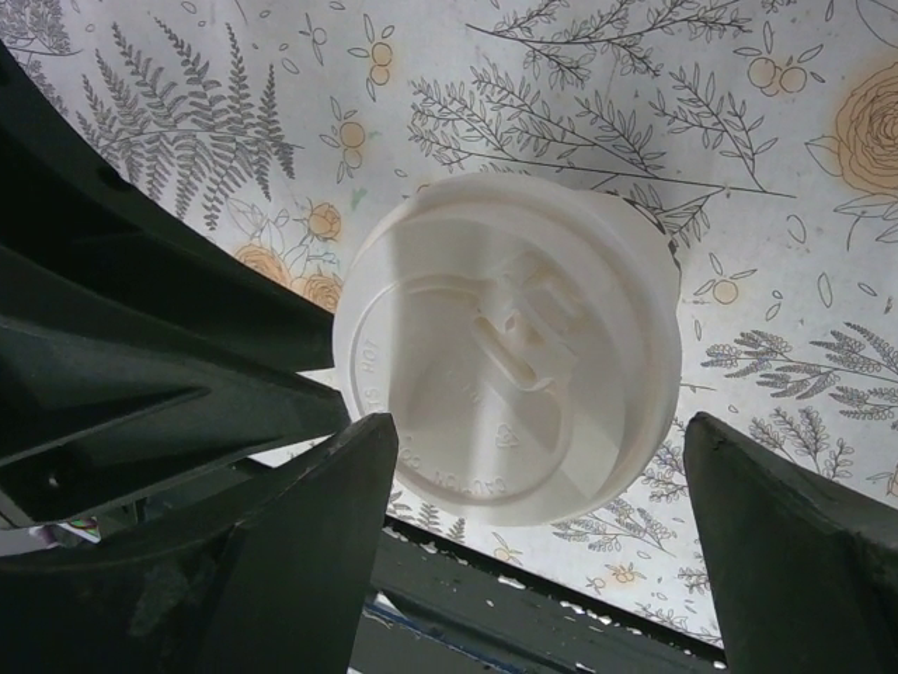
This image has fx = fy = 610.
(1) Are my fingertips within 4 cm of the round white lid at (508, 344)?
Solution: yes
